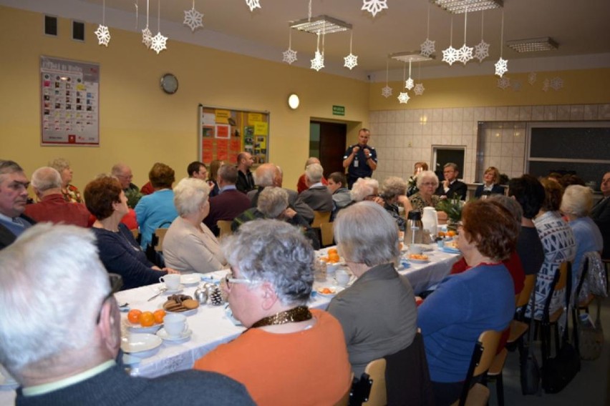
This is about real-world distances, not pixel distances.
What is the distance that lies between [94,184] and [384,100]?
8.24 m

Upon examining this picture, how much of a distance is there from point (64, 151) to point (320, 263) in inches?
168

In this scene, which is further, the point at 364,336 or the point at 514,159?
the point at 514,159

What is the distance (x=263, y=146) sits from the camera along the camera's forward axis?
8.38 m

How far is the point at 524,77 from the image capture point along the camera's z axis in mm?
8664

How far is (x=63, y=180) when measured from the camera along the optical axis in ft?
17.6

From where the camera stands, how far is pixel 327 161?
1038 cm

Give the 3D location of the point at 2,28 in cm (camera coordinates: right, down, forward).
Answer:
(-328, -190, 523)

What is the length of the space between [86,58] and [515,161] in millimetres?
7445

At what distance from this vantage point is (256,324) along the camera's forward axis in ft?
4.45

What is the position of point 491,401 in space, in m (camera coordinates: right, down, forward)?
(1.24, 1.32, 3.22)

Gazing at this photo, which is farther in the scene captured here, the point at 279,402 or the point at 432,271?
the point at 432,271

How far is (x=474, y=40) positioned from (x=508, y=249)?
19.9ft

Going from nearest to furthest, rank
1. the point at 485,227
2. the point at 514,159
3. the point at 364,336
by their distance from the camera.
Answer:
the point at 364,336 → the point at 485,227 → the point at 514,159

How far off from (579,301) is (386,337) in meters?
2.85

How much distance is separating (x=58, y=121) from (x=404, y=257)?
4.48m

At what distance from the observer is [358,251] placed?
2078 mm

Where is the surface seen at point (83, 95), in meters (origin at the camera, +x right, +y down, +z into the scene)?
(-2.74, -1.33, 5.96)

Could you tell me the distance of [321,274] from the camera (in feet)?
9.71

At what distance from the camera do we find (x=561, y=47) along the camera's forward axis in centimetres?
770

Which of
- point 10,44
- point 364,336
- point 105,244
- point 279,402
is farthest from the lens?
point 10,44

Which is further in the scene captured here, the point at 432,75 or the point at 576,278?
the point at 432,75

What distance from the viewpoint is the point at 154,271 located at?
9.96 ft
